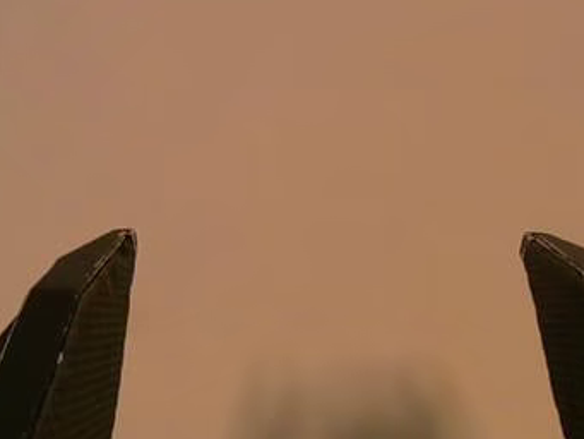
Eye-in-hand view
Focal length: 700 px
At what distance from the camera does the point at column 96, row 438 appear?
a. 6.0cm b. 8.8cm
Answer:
b
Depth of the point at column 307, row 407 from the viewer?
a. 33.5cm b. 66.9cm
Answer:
a
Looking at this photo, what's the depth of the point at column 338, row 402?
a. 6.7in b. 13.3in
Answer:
b
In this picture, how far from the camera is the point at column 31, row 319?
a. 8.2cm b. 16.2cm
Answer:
a
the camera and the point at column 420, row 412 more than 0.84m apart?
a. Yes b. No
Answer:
b
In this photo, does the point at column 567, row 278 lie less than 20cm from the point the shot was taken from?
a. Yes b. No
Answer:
a
